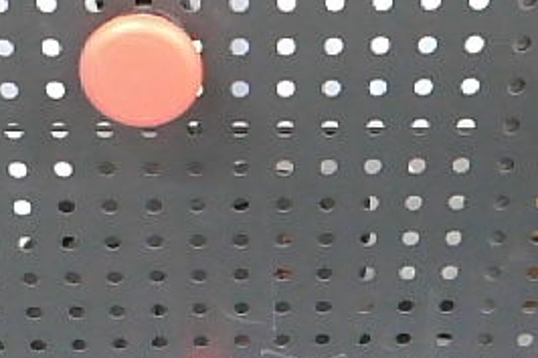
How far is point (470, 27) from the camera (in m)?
0.330
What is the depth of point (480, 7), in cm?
32.7
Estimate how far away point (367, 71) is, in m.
0.339
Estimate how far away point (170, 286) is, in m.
0.378
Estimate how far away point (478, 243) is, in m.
0.370
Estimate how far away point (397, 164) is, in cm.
35.3
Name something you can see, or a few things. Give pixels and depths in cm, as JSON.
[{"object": "black perforated pegboard panel", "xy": [120, 112], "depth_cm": 31.9}]
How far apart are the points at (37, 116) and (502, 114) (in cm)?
16.1
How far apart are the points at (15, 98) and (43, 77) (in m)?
0.013
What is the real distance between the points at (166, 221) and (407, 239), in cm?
8.9
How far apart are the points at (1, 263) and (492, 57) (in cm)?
19.3
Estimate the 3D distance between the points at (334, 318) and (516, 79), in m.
0.117
